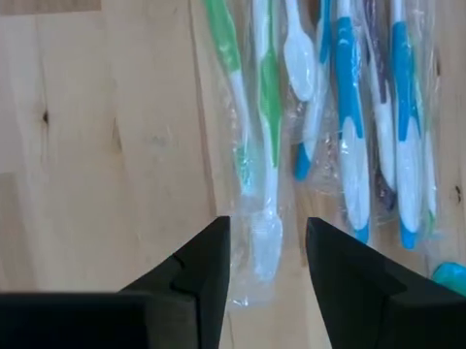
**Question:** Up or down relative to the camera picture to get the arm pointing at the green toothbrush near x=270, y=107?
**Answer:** up

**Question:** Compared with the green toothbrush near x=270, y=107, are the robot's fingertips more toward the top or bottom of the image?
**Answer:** bottom

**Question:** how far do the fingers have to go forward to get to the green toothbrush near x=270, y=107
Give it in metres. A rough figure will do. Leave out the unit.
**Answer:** 0.06

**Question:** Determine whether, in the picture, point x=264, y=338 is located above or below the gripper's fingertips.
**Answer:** below

